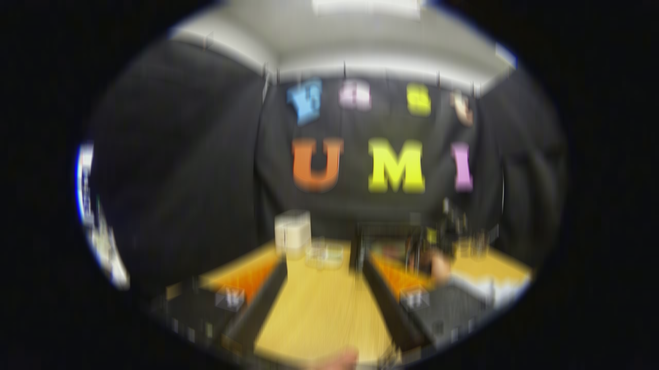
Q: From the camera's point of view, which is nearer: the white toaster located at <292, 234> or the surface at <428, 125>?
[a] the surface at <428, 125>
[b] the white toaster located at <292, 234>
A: b
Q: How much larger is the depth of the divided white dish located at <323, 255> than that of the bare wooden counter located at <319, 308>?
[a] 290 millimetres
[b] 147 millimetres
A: a
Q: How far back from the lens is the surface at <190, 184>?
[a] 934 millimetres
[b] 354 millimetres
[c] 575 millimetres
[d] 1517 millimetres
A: c
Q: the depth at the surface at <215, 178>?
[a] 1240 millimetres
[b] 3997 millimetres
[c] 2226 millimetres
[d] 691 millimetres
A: d
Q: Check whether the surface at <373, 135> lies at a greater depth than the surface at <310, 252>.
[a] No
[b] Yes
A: b
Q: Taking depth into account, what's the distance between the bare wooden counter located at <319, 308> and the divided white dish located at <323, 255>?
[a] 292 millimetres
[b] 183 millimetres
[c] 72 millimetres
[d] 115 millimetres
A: a
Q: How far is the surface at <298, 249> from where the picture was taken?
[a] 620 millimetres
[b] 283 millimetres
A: a
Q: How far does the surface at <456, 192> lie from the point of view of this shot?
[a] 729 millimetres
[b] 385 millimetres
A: a
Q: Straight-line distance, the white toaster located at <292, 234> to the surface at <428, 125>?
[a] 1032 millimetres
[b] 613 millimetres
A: a
